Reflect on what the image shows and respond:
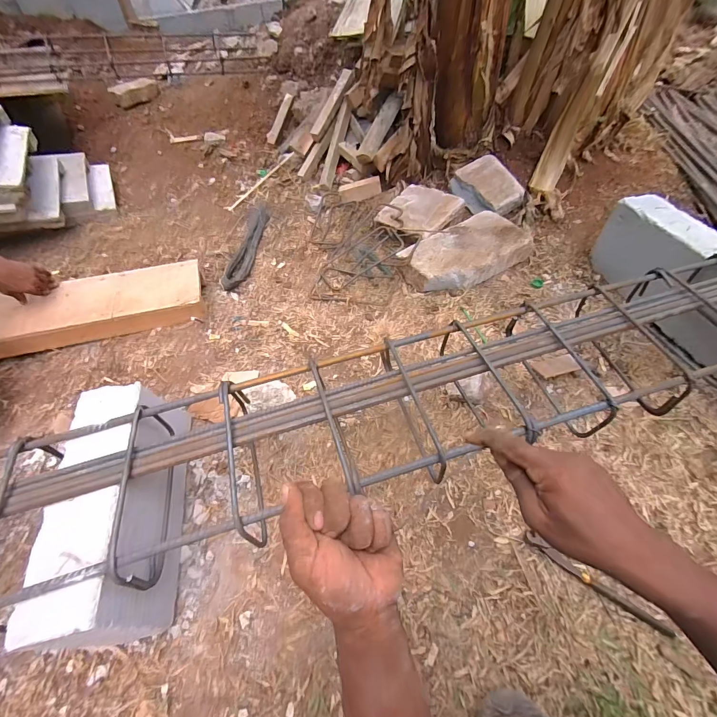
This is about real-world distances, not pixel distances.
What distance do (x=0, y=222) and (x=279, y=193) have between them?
911 mm

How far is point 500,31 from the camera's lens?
1013mm

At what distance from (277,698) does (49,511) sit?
1.360 ft

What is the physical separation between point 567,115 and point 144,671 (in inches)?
65.58

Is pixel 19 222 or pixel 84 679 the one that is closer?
pixel 84 679

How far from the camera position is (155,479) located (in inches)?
22.65

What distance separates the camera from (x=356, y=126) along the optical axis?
1484 mm

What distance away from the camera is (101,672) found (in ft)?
1.750

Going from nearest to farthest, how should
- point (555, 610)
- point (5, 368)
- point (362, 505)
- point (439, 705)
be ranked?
point (362, 505) → point (439, 705) → point (555, 610) → point (5, 368)

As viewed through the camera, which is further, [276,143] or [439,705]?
[276,143]

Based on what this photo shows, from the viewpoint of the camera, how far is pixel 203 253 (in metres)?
1.214

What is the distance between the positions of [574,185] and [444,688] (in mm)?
1444

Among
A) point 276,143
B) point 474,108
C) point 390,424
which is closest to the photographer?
point 390,424

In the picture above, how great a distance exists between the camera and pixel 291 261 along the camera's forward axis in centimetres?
115.9

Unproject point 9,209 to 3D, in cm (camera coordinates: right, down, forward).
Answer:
(-112.2, -47.8, 113.1)

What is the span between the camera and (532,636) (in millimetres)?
535

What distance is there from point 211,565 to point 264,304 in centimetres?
67.5

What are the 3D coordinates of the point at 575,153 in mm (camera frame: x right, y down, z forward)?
(774, -731, 1257)

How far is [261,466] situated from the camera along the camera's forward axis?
2.319 feet

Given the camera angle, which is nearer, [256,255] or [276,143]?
[256,255]

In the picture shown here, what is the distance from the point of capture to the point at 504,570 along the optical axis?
1.945 feet

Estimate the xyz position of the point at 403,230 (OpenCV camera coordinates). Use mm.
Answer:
(140, -402, 1108)

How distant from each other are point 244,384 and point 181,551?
12.67 inches
